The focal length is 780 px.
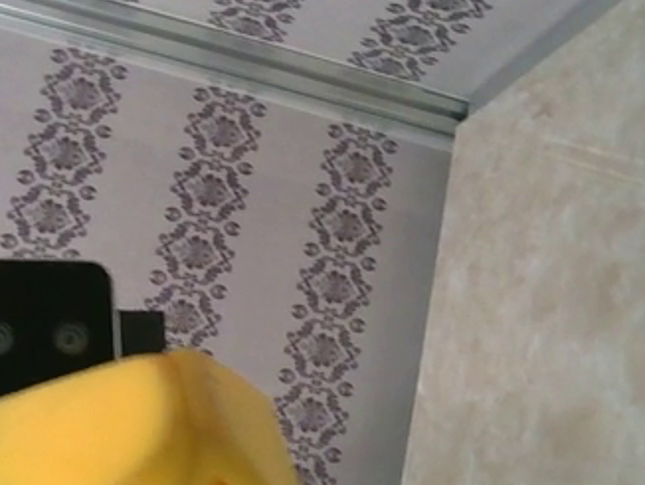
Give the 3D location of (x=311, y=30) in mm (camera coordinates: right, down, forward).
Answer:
(-11, -186, 700)

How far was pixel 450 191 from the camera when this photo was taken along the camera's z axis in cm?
71.0

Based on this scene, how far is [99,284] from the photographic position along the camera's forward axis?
0.20 meters

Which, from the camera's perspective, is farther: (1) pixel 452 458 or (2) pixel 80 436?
(1) pixel 452 458

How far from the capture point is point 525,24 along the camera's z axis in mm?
639

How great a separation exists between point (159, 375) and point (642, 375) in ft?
1.18

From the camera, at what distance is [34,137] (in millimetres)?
678

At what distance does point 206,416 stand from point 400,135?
2.290 feet

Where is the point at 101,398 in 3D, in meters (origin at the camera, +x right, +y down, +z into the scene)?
(-0.030, 0.021, 0.103)

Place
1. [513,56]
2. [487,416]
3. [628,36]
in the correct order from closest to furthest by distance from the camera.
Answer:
[628,36] → [487,416] → [513,56]

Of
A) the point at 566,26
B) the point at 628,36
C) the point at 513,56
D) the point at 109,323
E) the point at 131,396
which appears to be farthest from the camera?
the point at 513,56

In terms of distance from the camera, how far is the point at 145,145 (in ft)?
2.32

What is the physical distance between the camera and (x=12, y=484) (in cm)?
10.2

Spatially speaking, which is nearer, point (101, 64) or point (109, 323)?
point (109, 323)

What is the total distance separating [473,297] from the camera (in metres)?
0.61

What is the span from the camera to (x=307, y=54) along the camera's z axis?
735mm

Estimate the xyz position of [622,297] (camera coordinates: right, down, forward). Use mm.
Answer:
(159, 30, 441)

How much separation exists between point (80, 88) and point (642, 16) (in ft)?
1.50

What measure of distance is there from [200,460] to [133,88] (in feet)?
2.16

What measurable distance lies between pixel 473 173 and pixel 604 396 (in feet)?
0.92

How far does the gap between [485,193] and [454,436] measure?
19.2cm

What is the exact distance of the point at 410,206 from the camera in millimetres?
765

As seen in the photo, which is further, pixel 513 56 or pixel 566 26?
pixel 513 56
